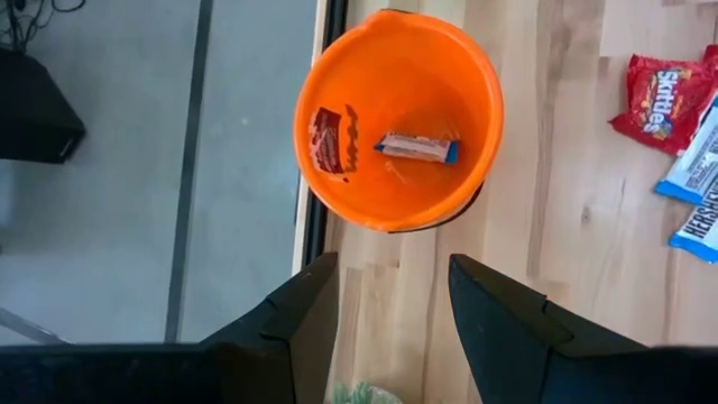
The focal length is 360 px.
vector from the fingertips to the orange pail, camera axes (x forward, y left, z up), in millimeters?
[243, -29, 142]

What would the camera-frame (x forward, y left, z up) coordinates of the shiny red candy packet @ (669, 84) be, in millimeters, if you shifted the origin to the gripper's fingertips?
[205, -258, 125]

